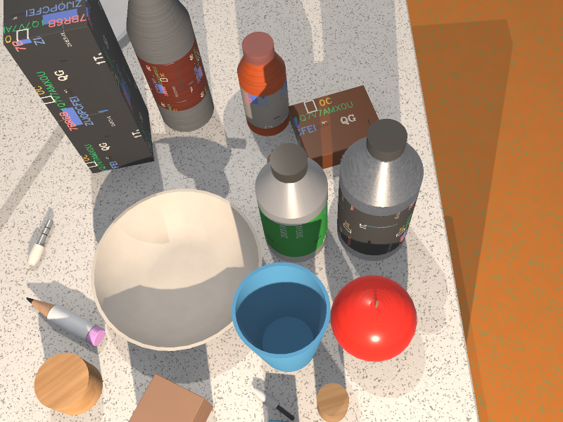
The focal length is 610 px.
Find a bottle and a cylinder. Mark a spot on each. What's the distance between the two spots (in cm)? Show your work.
Bottle: pixel (293, 204), depth ≈ 50.5 cm
Cylinder: pixel (332, 402), depth ≈ 50.4 cm
Gap in the image plane ≈ 16.7 cm
Depth gap = 50.5 - 50.4 = 0.1 cm
Total distance = √(gap in the image plane² + depth gap²) = √(16.7² + 0.1²) = 16.7 cm
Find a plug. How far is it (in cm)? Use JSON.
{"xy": [271, 402], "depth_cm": 53.9}
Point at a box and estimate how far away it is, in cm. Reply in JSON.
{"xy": [81, 78], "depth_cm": 52.9}
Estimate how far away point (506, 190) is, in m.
1.662
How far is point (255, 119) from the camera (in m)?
0.645
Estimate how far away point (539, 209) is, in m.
1.631
